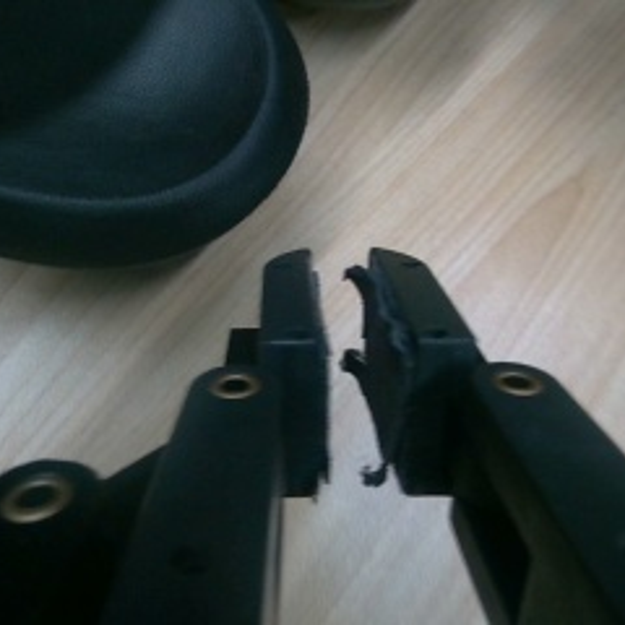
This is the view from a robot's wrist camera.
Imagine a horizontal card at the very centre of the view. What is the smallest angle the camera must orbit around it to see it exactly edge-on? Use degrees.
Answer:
72°
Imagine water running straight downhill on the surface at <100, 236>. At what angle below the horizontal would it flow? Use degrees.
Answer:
45°
